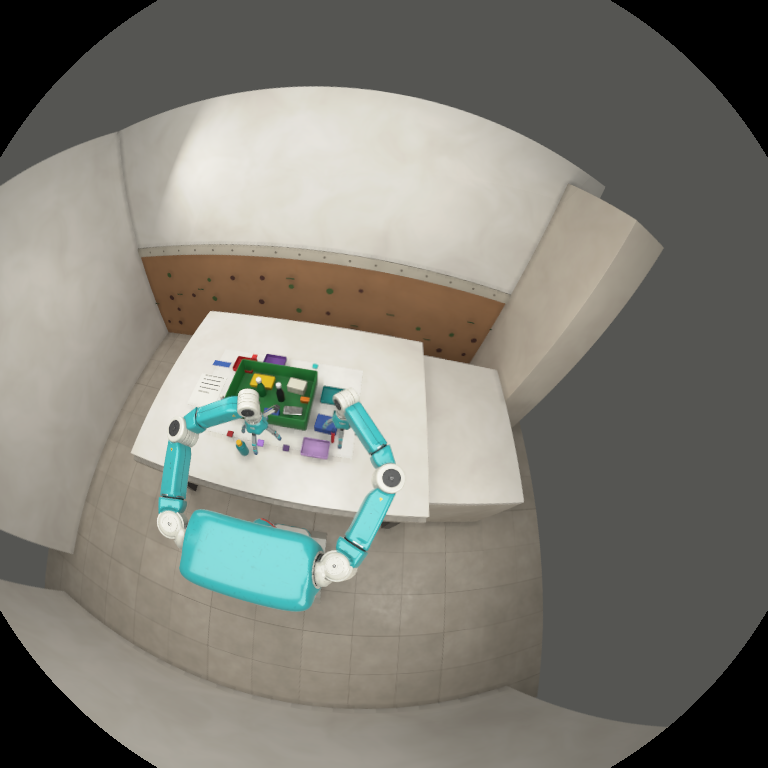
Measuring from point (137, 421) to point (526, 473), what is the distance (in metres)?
3.634

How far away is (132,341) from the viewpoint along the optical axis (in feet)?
5.760

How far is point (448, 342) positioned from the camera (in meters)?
2.364

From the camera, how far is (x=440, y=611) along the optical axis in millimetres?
1375

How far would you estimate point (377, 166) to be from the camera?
4.062ft

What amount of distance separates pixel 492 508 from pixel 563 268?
5.054ft

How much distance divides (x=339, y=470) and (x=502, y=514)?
61.18 inches

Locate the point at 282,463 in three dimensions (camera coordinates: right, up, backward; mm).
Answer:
(-470, -368, -1147)

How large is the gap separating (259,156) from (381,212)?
0.908 meters

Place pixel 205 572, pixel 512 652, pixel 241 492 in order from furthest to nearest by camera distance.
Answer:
pixel 512 652 → pixel 241 492 → pixel 205 572

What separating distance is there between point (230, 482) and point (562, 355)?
6.433 feet

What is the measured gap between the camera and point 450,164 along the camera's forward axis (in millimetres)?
1192

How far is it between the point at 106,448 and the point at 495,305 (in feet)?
12.007

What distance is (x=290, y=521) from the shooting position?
5.281 ft

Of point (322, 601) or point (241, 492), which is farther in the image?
point (322, 601)

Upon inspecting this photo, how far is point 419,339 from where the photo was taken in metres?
2.359

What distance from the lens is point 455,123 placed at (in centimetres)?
97.3

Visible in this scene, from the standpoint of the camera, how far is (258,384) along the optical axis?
1.241 m

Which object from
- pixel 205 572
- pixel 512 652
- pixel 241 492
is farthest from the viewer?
pixel 512 652

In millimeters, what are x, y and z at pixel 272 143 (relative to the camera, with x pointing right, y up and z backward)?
(-682, 1472, -1072)

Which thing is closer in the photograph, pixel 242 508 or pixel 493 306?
pixel 242 508

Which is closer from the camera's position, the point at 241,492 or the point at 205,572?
the point at 205,572

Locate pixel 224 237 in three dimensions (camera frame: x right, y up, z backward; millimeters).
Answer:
(-1209, 1111, -1575)
